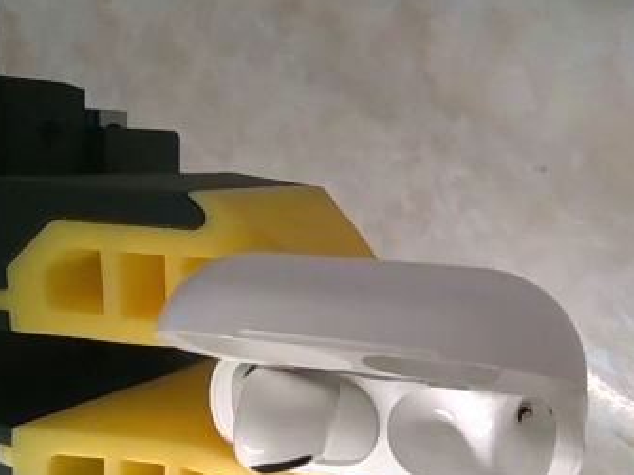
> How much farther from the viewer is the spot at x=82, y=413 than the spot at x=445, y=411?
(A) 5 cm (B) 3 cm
(B) 3 cm
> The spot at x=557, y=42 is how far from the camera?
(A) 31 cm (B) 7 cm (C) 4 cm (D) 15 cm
(A) 31 cm
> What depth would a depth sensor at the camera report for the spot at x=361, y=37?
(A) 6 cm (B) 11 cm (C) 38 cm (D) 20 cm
(C) 38 cm
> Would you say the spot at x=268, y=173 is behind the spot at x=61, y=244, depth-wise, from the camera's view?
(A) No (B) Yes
(B) Yes
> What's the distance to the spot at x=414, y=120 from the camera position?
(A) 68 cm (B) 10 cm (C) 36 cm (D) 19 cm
(C) 36 cm
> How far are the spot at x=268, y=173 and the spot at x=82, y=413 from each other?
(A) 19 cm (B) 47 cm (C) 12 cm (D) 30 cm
(D) 30 cm
